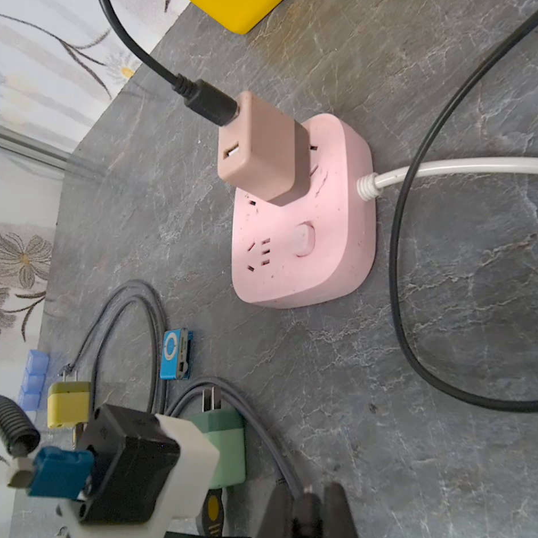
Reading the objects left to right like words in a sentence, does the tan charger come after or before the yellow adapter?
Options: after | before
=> after
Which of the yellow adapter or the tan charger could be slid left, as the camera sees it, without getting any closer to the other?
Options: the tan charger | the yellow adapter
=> the yellow adapter
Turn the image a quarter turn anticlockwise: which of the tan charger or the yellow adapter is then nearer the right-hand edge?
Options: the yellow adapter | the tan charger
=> the yellow adapter
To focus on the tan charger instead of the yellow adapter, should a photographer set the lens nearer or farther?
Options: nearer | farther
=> nearer
